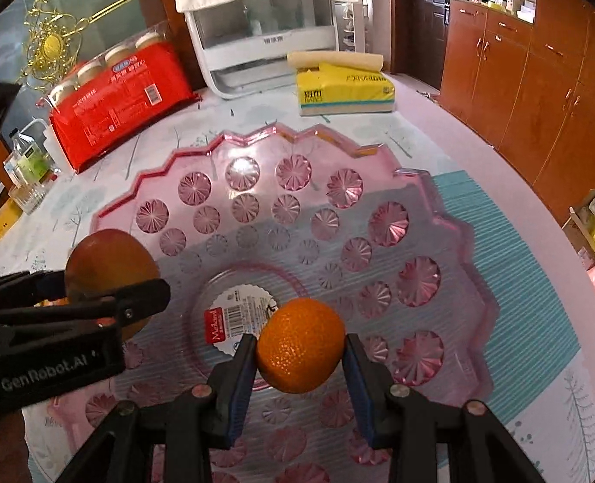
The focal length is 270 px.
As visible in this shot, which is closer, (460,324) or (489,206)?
(460,324)

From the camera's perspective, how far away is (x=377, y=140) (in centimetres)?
29.3

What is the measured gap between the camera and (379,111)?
340 millimetres

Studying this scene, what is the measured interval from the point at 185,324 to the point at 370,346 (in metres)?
0.132

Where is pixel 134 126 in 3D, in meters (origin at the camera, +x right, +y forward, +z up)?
(-0.309, 0.402, 0.231)

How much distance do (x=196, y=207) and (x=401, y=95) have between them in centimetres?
38.5

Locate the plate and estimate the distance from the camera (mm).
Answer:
(255, 148), 204 mm

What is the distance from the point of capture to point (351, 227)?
178 millimetres

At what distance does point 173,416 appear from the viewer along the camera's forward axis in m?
0.057

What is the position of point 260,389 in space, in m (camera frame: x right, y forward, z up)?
(-0.023, 0.145, -0.092)

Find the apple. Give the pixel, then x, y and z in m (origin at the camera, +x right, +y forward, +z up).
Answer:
(108, 258), at (-0.097, 0.110, -0.006)

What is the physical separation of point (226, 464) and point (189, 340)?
3.74 inches

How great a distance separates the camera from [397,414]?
0.063m

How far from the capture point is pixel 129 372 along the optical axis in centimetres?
13.3

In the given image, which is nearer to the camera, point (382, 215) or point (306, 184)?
point (382, 215)

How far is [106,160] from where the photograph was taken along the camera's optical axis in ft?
1.282

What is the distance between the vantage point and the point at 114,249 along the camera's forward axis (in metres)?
0.114

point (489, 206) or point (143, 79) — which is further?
point (143, 79)

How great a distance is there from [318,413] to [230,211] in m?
0.162
